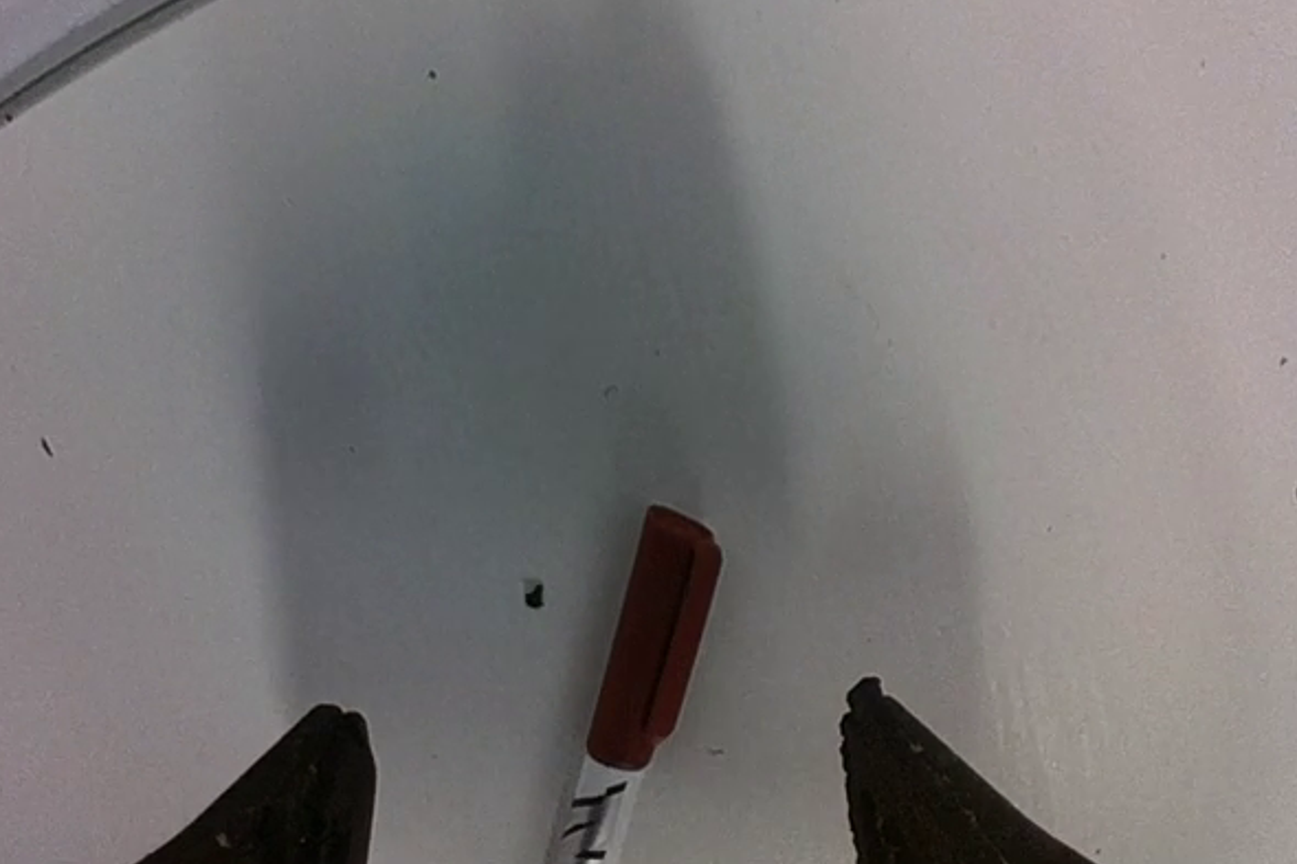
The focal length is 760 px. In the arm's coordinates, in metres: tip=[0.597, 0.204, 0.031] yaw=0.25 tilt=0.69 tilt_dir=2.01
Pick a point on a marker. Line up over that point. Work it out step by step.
Marker: at (675, 568)
Spot straight below the gripper: (630, 717)
Gap right in the image ~ 0.007 m
Gap up in the image ~ 0.024 m
Image right, in the arm's axes = (cos(yaw), sin(yaw)) = (cos(0.25), sin(0.25)) = (0.969, 0.247)
Image up, in the arm's axes = (-sin(yaw), cos(yaw)) = (-0.247, 0.969)
Move = gap right * image right + gap up * image up = 0.007 * (0.969, 0.247) + 0.024 * (-0.247, 0.969) = (0.001, 0.025) m
Goal = tip + move = (0.597, 0.204) + (0.001, 0.025) = (0.598, 0.229) m
Length of the move = sqrt(0.001**2 + 0.025**2) = 0.025 m
Lined up before the move (within 0.02 m)? 0.025 >= 0.02, so no
